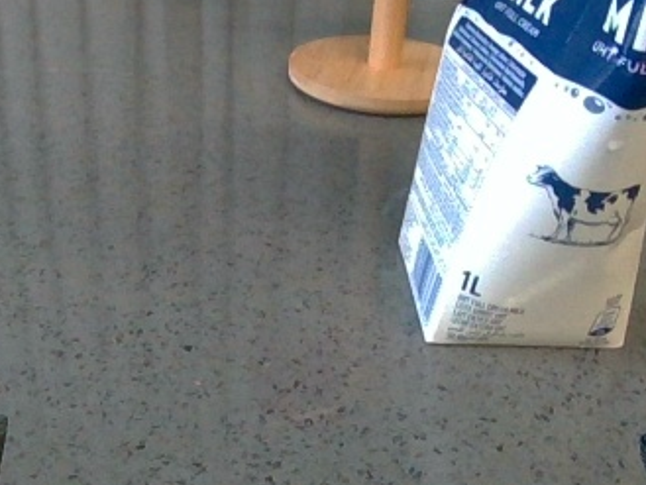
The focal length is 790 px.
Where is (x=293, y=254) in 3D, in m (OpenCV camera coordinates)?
(-0.013, 0.005, 0.342)

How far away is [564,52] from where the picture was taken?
0.237 metres

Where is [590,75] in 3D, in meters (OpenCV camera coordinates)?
(0.074, -0.047, 0.224)

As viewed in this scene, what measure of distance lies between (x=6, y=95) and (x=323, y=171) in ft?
0.699

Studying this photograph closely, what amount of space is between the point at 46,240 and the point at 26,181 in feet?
0.195

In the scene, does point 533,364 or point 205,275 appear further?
point 205,275

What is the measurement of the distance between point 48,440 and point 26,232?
0.427 feet

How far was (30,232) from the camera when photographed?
33.8cm

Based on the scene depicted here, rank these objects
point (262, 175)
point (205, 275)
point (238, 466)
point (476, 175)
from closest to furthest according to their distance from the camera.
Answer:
1. point (238, 466)
2. point (476, 175)
3. point (205, 275)
4. point (262, 175)

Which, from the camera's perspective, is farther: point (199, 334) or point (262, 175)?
point (262, 175)

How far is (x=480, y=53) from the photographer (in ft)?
0.918

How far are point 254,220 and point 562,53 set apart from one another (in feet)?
0.555

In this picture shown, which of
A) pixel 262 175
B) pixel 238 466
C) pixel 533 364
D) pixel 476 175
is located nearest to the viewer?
pixel 238 466

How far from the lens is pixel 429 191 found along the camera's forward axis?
1.029 ft

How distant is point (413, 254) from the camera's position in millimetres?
328

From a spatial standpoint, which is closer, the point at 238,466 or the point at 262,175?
the point at 238,466

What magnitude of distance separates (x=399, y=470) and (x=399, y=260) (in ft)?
0.393

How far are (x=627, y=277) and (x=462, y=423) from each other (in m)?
0.077

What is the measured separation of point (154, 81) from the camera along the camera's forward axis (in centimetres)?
51.0

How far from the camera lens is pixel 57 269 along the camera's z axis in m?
0.315

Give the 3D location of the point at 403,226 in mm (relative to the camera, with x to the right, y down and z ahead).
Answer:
(35, -7, 350)

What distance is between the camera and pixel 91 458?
23.3cm

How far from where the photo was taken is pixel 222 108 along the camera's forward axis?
18.82 inches
